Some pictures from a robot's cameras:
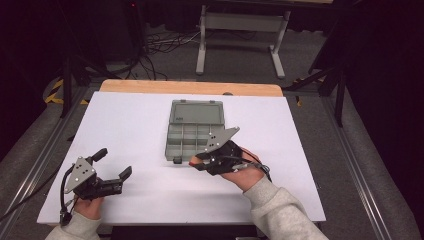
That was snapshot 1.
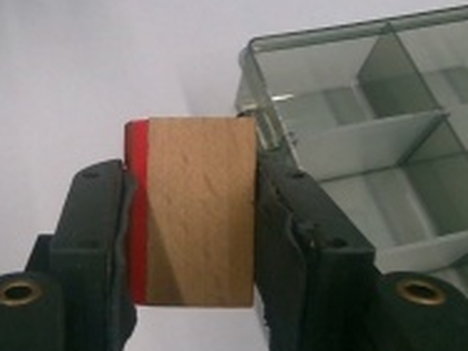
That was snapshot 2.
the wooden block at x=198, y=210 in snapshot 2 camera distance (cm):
9.2
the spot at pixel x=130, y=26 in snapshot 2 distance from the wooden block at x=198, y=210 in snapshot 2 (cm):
20.5
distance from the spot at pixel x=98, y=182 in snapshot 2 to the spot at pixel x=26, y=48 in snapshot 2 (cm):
19.6
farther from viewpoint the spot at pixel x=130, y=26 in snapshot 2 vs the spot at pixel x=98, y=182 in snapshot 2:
spot at pixel x=130, y=26 in snapshot 2
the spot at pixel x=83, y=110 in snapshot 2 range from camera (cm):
24.3
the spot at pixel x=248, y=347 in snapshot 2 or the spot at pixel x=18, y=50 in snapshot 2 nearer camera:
spot at pixel x=248, y=347 in snapshot 2
